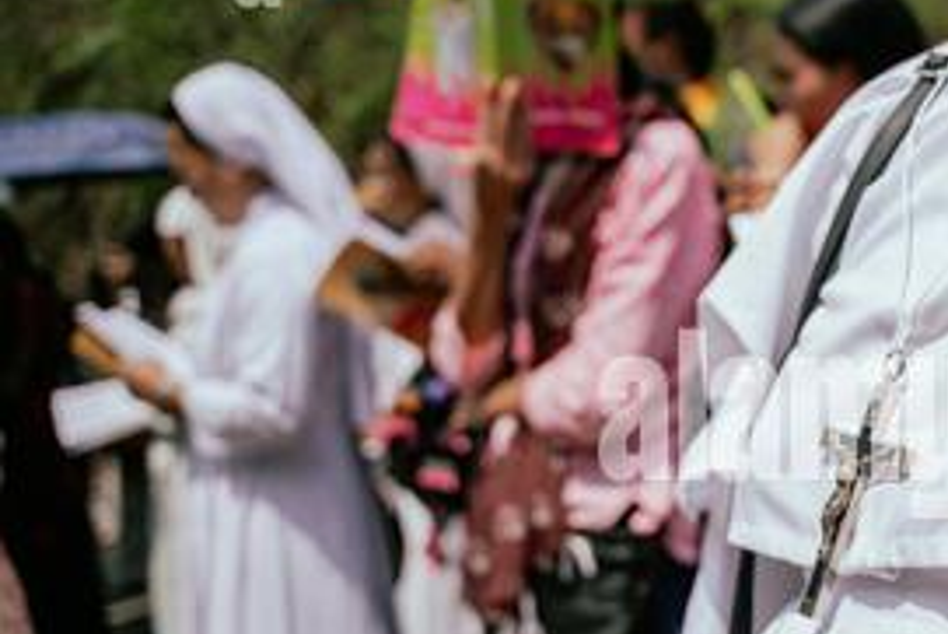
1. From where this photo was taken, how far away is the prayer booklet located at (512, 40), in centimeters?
357.2cm
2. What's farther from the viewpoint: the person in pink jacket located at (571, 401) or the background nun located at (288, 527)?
the background nun
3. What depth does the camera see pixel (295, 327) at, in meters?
4.192m
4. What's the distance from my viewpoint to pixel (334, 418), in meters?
4.392m
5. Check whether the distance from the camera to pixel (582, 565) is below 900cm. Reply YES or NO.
YES
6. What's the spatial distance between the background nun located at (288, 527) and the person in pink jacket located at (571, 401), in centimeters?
103.5cm
